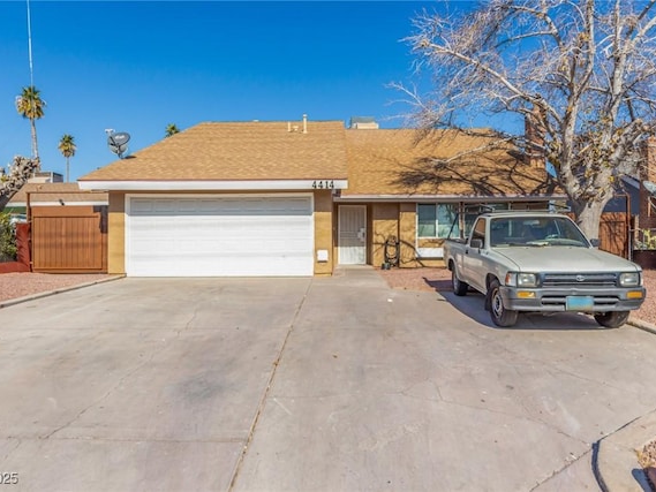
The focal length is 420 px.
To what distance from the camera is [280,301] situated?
8829 mm

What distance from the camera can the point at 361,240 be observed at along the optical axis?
16.3 meters

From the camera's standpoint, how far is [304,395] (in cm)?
414

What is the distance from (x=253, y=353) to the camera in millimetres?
5403

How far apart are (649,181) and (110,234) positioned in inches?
694

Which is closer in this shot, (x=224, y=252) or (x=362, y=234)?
(x=224, y=252)

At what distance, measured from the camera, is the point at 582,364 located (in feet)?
16.4

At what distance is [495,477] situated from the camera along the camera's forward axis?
2909 millimetres

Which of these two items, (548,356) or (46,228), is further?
(46,228)

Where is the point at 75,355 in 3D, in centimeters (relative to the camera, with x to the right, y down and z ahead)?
(-321, 139, 528)

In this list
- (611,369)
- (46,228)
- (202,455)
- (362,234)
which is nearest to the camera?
(202,455)

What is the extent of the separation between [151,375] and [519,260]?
17.1 ft

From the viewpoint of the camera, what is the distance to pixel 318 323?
22.8 feet

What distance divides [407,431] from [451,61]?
11.2 m

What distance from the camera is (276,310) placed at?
7.92 m

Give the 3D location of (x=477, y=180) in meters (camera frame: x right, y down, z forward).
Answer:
(5.52, -2.42, 15.58)

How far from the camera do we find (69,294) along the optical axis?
9.60 m

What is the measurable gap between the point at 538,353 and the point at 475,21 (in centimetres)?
973

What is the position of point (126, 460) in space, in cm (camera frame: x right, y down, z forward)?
(-148, 158, 307)

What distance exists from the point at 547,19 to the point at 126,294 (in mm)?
12609

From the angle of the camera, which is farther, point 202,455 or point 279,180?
point 279,180

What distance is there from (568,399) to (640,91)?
11344 millimetres

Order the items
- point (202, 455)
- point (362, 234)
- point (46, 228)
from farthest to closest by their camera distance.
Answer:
point (362, 234) > point (46, 228) > point (202, 455)
